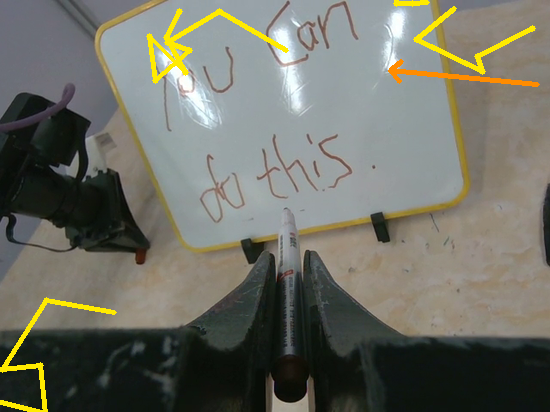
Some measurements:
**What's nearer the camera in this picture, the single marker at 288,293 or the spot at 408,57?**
the single marker at 288,293

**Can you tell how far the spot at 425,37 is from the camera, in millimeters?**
314mm

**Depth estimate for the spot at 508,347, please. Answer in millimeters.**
33mm

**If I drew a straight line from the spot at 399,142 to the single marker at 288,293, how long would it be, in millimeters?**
278mm

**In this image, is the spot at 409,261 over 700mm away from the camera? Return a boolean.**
false

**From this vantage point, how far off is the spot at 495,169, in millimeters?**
388mm

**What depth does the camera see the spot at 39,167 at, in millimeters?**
423mm

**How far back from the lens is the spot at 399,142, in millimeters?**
354mm

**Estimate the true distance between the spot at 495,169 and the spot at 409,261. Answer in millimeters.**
141mm

